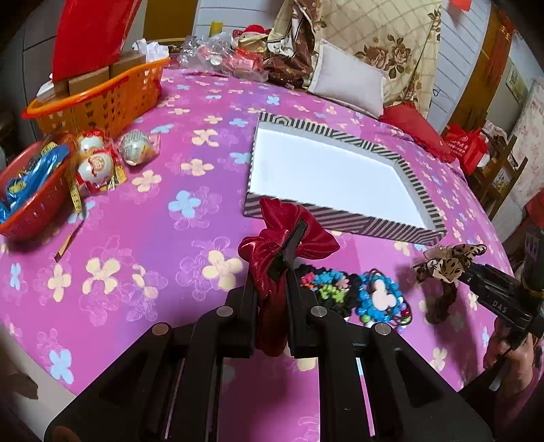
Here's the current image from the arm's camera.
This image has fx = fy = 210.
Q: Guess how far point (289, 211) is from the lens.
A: 0.145 m
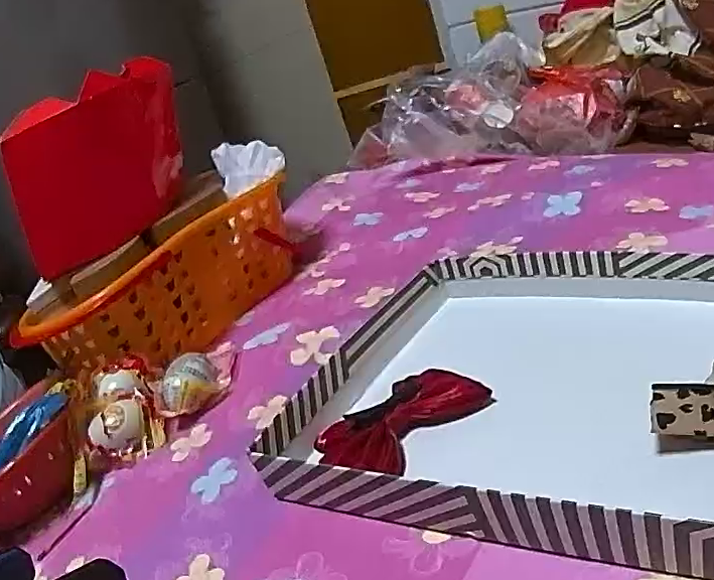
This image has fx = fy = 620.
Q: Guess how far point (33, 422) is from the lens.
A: 0.444 m
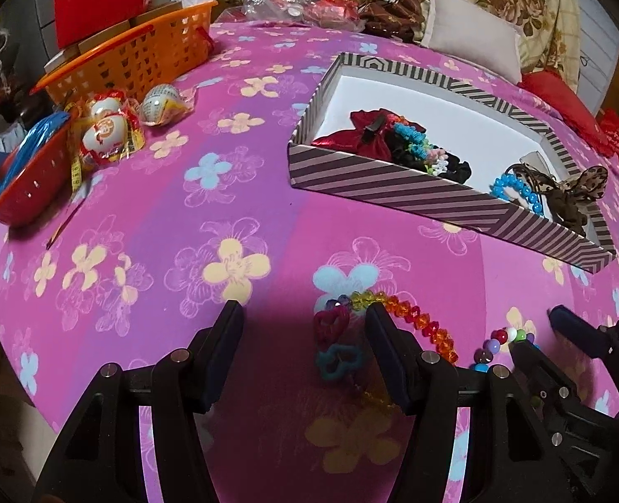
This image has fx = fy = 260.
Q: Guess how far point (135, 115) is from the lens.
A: 0.193 m
